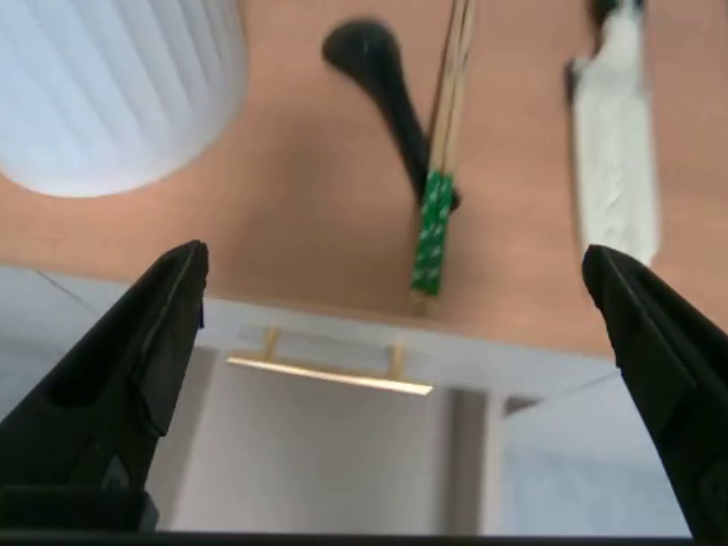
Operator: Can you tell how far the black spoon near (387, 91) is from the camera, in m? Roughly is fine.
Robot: Around 0.30 metres.
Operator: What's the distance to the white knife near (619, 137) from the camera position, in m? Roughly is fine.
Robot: Around 0.32 metres.
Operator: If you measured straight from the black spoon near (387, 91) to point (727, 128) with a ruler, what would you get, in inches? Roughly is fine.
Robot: Around 9 inches.
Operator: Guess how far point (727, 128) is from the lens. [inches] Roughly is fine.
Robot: Around 13 inches.
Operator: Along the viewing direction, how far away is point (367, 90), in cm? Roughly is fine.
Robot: Around 33 centimetres.
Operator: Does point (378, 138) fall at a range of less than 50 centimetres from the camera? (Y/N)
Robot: Y.
